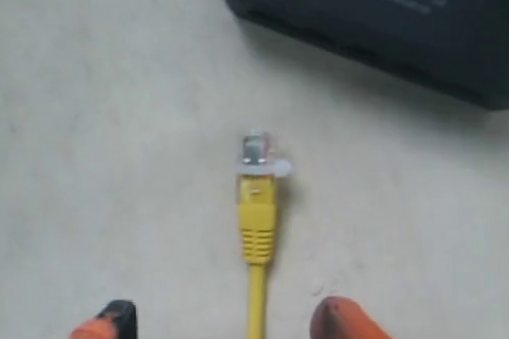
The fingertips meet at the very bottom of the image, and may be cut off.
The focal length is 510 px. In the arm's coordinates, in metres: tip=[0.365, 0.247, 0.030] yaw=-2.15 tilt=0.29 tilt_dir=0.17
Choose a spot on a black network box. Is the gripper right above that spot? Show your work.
Black network box: pixel (475, 38)
Where the gripper would land: (257, 283)
Offset right in the image: about 0.054 m
Offset up in the image: about 0.072 m
Image right, in the arm's axes = (cos(yaw), sin(yaw)) = (cos(-2.15), sin(-2.15)) = (-0.547, -0.837)
Image up, in the arm's axes = (-sin(yaw), cos(yaw)) = (0.837, -0.547)
Move = offset right * image right + offset up * image up = 0.054 * (-0.547, -0.837) + 0.072 * (0.837, -0.547) = (0.031, -0.085) m
New position = tip + move = (0.365, 0.247) + (0.031, -0.085) = (0.396, 0.162) m
Length of the move = sqrt(0.031^2 + (-0.085)^2) = 0.090 m
Lined up (within 0.02 m)? 0.090 >= 0.02, so no
